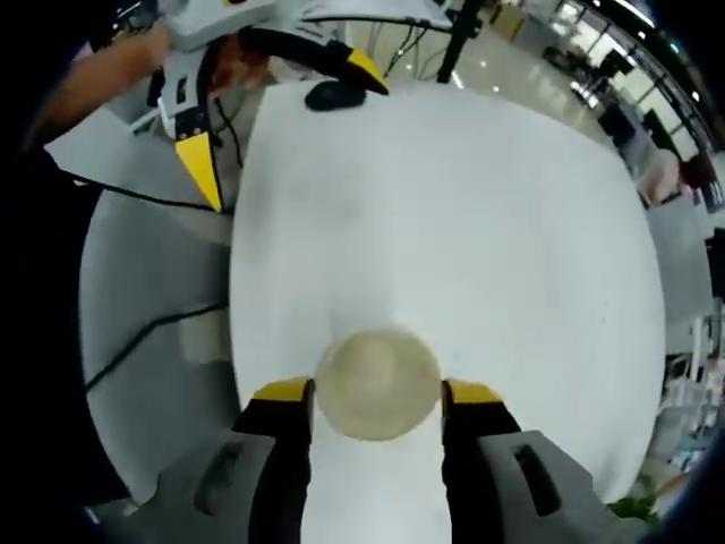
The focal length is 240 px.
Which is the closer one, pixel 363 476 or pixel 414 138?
pixel 363 476

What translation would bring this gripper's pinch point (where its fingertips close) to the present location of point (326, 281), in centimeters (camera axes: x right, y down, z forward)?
(-6.3, -5.0, 13.2)

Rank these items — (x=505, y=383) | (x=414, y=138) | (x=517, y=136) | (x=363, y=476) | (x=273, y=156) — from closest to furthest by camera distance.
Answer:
1. (x=363, y=476)
2. (x=505, y=383)
3. (x=273, y=156)
4. (x=414, y=138)
5. (x=517, y=136)

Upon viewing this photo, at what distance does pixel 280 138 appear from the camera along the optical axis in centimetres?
29.6

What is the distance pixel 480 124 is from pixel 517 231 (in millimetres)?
220

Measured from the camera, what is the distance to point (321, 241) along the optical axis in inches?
10.58

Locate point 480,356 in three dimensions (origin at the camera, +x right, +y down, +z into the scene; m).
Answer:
(0.129, 0.097, 0.259)

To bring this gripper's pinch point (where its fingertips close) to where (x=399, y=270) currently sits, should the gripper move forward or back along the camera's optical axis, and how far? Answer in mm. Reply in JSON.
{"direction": "forward", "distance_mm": 143}

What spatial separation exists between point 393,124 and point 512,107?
1.084 ft

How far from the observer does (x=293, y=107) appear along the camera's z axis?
0.312 m

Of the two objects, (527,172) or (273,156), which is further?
(527,172)

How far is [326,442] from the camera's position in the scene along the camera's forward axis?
0.221m

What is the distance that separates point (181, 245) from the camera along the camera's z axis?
20.7 centimetres

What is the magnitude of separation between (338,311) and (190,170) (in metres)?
0.198

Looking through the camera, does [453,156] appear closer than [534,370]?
No

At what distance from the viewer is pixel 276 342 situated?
0.241 metres

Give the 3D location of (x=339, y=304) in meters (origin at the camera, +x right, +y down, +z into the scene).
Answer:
(-0.037, 0.030, 0.256)

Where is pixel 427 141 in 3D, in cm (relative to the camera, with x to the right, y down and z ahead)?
(8.2, -20.5, 31.8)

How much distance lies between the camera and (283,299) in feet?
0.824

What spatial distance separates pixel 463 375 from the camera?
0.252 meters

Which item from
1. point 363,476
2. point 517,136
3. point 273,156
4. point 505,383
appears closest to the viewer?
point 363,476

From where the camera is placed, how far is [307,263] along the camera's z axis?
26.2 cm

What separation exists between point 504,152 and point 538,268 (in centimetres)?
21.0

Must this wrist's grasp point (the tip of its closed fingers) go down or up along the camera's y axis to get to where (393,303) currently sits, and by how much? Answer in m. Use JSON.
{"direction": "up", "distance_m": 0.026}

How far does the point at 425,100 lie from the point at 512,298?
1.198 ft

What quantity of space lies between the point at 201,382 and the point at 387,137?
1.357 feet

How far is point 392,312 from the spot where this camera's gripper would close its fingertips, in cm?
13.4
